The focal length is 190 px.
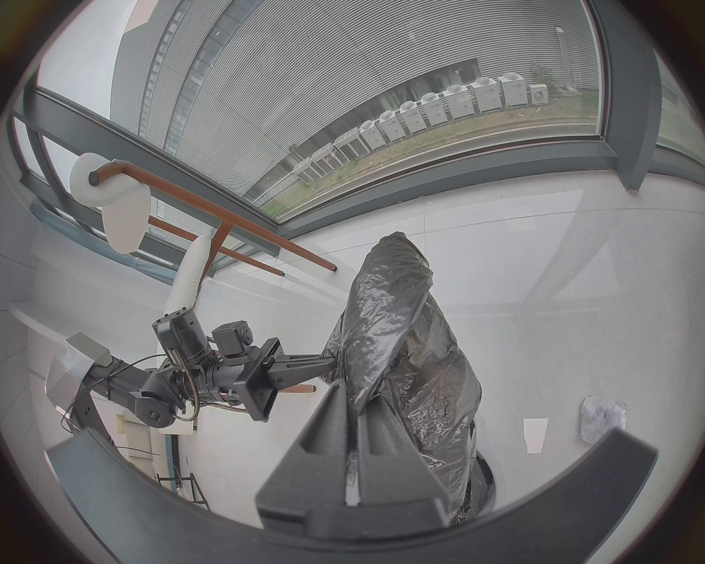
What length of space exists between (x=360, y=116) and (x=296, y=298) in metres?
0.67

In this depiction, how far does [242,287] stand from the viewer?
1153mm

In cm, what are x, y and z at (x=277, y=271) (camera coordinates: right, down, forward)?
(-34.6, -5.7, 84.5)

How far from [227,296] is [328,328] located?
1.13 metres

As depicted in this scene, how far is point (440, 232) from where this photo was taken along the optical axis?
1.534ft

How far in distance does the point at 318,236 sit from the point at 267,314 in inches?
17.53

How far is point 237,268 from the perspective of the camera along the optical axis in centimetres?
134.8

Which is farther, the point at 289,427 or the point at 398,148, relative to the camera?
the point at 289,427

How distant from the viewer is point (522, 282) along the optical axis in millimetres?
315

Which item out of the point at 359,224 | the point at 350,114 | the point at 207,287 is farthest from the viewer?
the point at 207,287

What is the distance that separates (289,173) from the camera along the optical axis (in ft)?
2.07

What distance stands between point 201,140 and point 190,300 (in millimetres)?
637

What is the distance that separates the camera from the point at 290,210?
0.85 metres

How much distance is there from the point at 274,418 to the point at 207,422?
100.9 cm

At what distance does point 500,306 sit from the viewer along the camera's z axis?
33.4 centimetres

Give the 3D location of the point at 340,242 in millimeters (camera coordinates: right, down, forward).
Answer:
(-40, -155, 698)

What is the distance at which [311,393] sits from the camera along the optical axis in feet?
1.86

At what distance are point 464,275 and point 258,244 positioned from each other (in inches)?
34.96

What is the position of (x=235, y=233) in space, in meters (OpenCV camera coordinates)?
(-0.542, -0.237, 0.788)

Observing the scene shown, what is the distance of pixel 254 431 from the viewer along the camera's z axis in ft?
2.21

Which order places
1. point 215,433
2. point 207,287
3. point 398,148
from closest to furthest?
1. point 398,148
2. point 215,433
3. point 207,287

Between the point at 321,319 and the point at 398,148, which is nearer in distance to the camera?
the point at 398,148

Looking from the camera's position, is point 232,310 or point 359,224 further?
point 232,310
